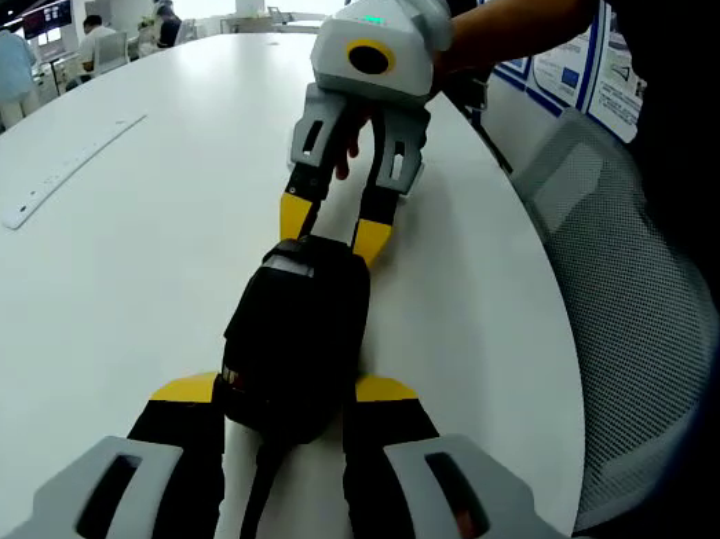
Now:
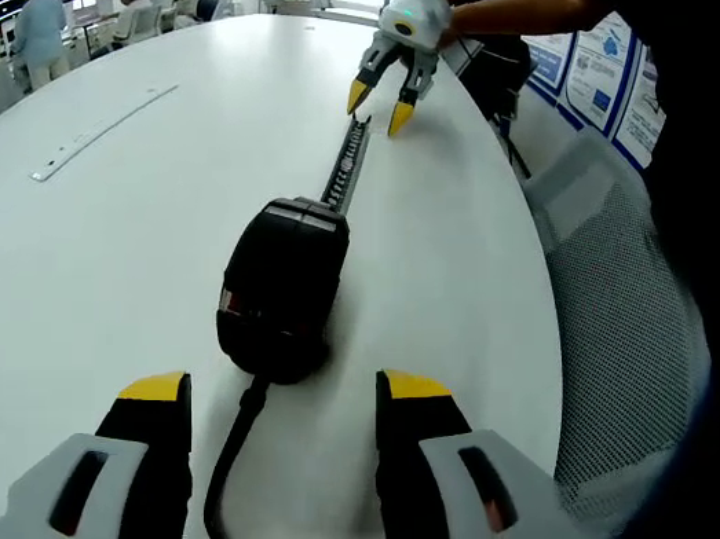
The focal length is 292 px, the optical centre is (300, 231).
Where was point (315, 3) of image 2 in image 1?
[276, 18]
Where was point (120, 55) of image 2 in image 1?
[87, 88]
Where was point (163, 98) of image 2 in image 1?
[132, 129]
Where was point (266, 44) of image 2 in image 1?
[231, 64]
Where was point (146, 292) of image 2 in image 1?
[137, 343]
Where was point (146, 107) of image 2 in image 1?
[116, 141]
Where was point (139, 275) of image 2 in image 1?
[127, 325]
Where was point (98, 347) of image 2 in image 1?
[95, 407]
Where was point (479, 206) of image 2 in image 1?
[472, 206]
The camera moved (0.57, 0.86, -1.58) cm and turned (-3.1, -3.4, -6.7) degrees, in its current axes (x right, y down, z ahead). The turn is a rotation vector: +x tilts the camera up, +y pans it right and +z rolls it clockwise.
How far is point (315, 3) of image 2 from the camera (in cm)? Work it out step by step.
Same point in image 1: (276, 18)
Lens distortion: too large to triangulate
Depth ≈ 315.4 cm
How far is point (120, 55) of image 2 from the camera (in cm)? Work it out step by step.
Same point in image 1: (87, 88)
Lens distortion: too large to triangulate
Depth ≈ 72.9 cm
